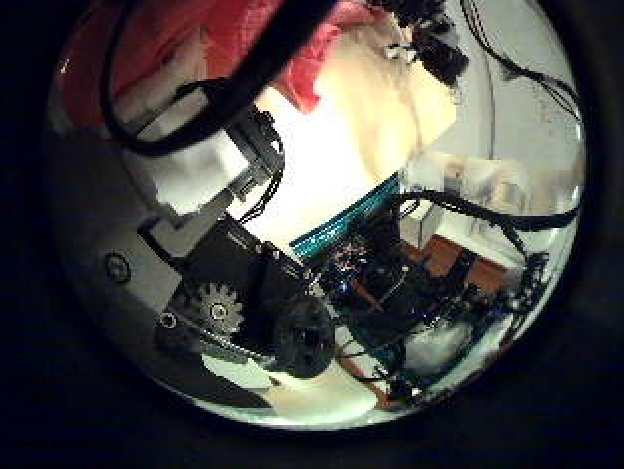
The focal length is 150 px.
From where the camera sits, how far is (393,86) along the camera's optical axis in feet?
0.500

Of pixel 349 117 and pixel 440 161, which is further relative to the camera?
pixel 440 161

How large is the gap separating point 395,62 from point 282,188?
316 millimetres

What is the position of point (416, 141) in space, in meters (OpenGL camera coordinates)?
(0.252, 0.185, -0.256)

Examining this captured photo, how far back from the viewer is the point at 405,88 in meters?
0.162

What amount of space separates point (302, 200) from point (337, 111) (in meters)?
0.139

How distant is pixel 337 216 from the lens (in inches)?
13.04

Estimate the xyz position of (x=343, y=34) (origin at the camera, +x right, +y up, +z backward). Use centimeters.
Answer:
(4.9, 26.2, -7.3)

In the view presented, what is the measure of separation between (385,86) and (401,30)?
176mm

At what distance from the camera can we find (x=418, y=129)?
0.784ft

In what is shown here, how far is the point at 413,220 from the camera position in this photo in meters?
1.020

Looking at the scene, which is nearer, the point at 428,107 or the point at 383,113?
the point at 383,113

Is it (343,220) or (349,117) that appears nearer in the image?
(349,117)

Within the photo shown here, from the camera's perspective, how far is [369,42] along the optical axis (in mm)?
87

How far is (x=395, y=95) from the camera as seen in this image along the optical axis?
0.546ft

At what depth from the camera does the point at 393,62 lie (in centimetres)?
12.0

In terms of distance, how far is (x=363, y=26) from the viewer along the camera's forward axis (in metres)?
0.064

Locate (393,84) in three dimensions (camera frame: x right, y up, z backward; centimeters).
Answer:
(15.6, 24.5, -15.0)

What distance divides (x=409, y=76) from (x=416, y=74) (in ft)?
0.142

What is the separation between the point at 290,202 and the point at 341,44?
0.820 feet

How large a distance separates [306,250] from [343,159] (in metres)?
0.218
